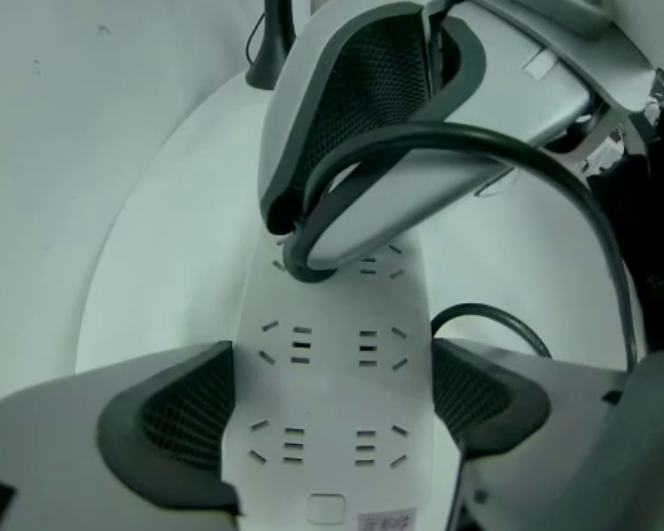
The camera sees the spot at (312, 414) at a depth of 89 millimeters.
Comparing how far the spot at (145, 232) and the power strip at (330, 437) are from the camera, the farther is the spot at (145, 232).
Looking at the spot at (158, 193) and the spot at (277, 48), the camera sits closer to the spot at (158, 193).
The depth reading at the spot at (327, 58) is 51 millimeters.
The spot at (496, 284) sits 139 millimeters from the camera.
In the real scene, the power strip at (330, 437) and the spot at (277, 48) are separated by 335 millimeters, point to point.
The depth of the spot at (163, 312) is 117 millimeters.
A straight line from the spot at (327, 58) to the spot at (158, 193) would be 171 millimeters long.
